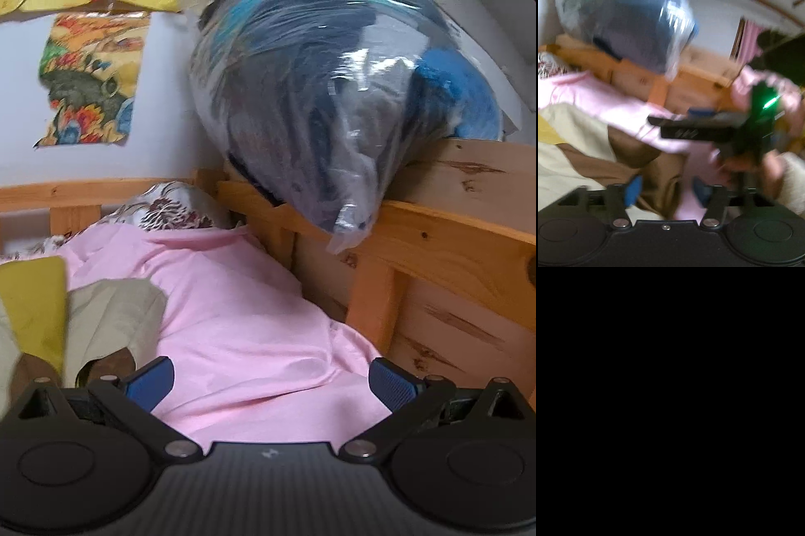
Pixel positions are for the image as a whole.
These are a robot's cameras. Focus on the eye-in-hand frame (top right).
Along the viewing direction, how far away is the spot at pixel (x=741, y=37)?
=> 1.745 m.
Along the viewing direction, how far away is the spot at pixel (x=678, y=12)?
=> 0.251 m.
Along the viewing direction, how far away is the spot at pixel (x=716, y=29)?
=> 1.858 m.
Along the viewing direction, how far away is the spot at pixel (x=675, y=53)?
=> 0.285 m.
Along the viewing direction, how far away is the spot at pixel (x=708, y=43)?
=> 1.973 m.
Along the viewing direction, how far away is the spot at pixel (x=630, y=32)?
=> 0.271 m.
